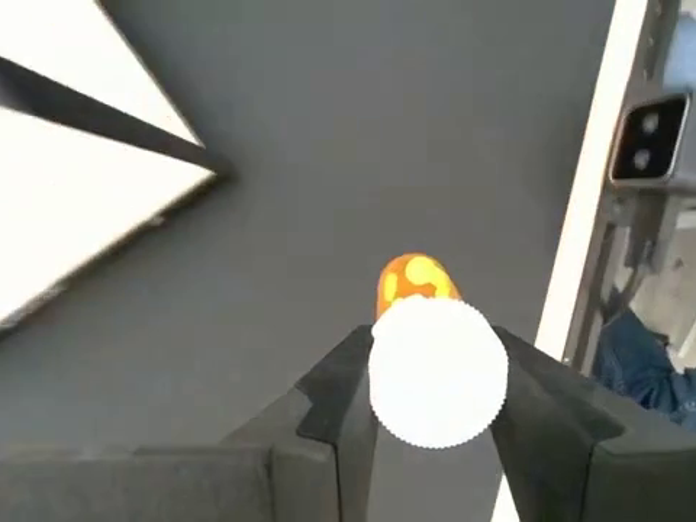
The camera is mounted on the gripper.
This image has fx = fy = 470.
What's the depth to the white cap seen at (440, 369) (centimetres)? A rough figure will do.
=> 8 centimetres
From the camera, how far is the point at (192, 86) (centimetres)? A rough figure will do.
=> 24 centimetres
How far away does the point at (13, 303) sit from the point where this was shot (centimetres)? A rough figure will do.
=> 20 centimetres
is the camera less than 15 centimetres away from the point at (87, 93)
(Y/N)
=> N
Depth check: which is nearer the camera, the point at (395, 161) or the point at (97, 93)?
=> The point at (97, 93)
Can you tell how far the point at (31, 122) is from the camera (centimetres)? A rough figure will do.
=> 19 centimetres
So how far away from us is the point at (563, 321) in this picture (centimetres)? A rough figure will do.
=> 26 centimetres
